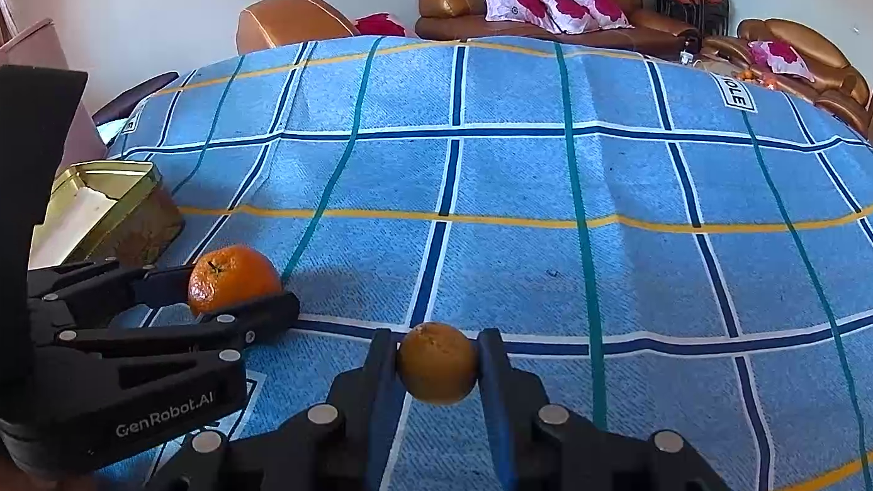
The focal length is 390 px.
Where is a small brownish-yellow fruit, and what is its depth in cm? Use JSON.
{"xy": [437, 362], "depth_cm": 10.5}
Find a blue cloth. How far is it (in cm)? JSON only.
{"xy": [554, 198], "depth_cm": 21.8}
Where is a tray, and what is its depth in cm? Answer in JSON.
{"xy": [113, 210], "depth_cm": 17.7}
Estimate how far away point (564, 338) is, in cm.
15.3
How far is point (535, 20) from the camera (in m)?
1.918
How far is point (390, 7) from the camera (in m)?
2.221
